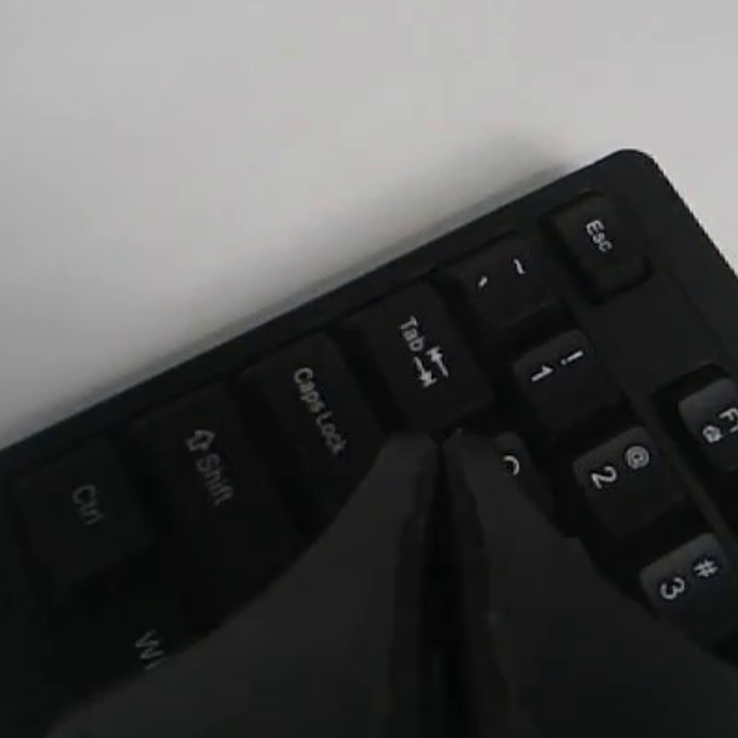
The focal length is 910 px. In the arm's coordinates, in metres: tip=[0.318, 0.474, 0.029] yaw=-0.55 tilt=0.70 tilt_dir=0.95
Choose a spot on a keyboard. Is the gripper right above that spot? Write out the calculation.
Keyboard: pixel (658, 237)
Spot straight below the gripper: (415, 565)
Gap right in the picture: about 0.041 m
Gap up in the picture: about 0.057 m
Picture right, in the arm's axes = (cos(yaw), sin(yaw)) = (cos(-0.55), sin(-0.55)) = (0.853, -0.523)
Picture up, in the arm's axes = (-sin(yaw), cos(yaw)) = (0.523, 0.853)
Move = gap right * picture right + gap up * picture up = 0.041 * (0.853, -0.523) + 0.057 * (0.523, 0.853) = (0.065, 0.027) m
Goal = tip + move = (0.318, 0.474) + (0.065, 0.027) = (0.383, 0.501) m
Length of the move = sqrt(0.065^2 + 0.027^2) = 0.070 m
Lined up (within 0.02 m)? 0.070 >= 0.02, so no
